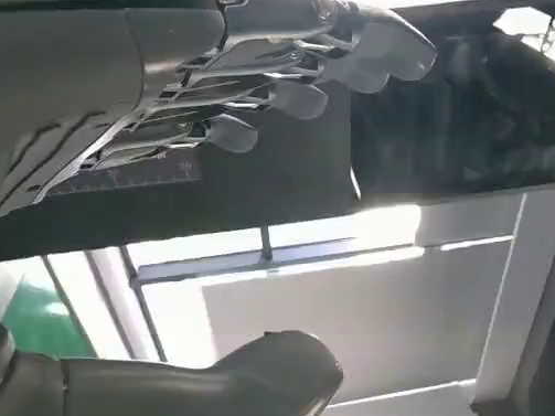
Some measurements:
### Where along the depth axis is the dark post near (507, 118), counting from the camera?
341 mm

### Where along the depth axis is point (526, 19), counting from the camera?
303 mm

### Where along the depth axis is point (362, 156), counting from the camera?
337 mm

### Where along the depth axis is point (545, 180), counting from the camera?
376 mm

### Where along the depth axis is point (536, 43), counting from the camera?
313 mm

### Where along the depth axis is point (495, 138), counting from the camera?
348 mm

